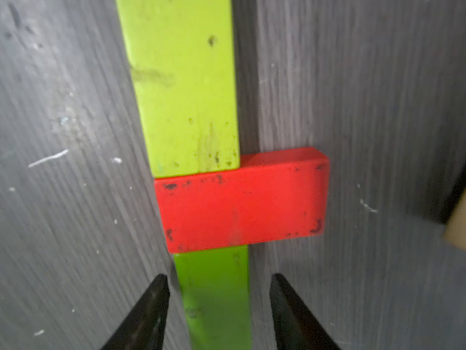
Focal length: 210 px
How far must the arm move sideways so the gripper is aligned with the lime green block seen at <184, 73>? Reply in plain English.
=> That's 1.2 centimeters left.
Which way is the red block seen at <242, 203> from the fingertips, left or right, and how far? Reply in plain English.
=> 0.6 centimeters right or so.
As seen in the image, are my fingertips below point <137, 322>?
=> No.
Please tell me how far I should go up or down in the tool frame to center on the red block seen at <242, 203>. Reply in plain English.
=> Just 4.2 centimeters up.
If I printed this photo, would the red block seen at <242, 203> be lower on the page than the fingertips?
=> No.
